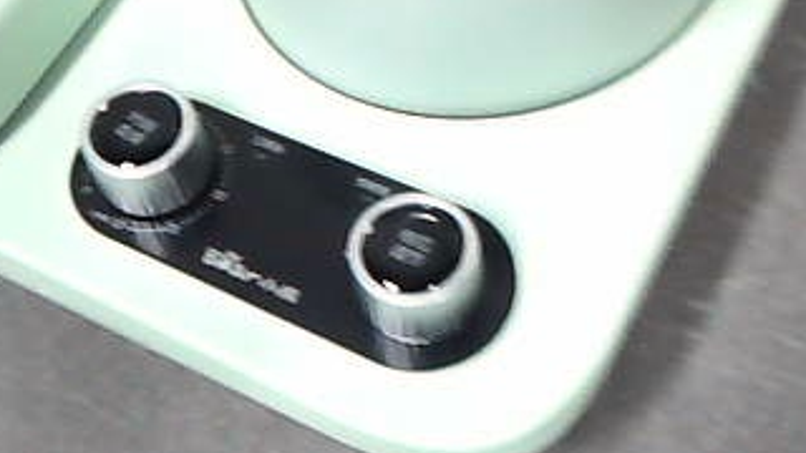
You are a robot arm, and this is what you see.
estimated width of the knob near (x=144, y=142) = 3.3 centimetres.
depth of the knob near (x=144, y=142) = 30.8 centimetres.
